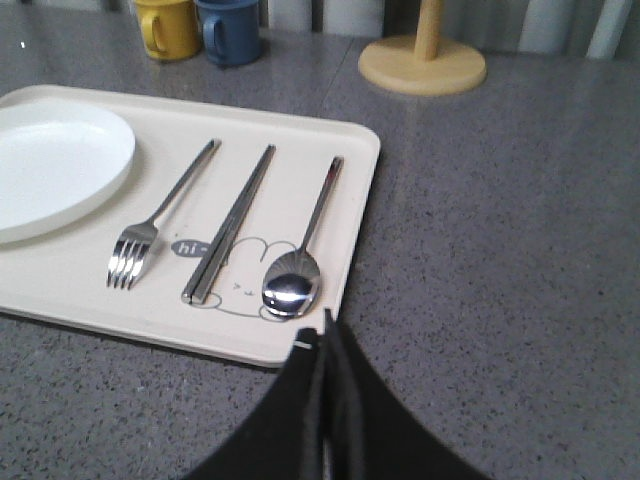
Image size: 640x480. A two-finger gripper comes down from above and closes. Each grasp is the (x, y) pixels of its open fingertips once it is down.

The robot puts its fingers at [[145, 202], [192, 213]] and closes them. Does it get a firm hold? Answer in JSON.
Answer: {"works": true}

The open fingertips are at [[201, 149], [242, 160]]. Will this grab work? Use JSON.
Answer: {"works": false, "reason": "off_balance"}

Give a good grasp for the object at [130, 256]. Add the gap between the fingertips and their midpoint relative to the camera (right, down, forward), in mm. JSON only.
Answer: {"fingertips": [[157, 197], [190, 202]], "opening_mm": 28, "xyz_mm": [-112, -22, 388]}

